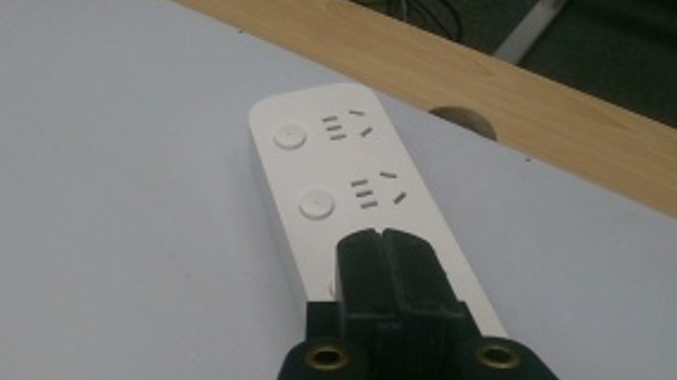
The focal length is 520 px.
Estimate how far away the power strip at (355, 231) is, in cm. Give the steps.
True span ≈ 7.0 cm
Endpoints: (291, 268), (428, 192)
Span in the image = √((428 - 291)² + (268 - 192)²) = 157 px
Distance from the camera = focal length · true span / span in the image = 520 · 7.0 / 157 = 23.2 cm
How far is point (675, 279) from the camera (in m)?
0.245
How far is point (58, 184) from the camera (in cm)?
26.6
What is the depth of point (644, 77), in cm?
146.8
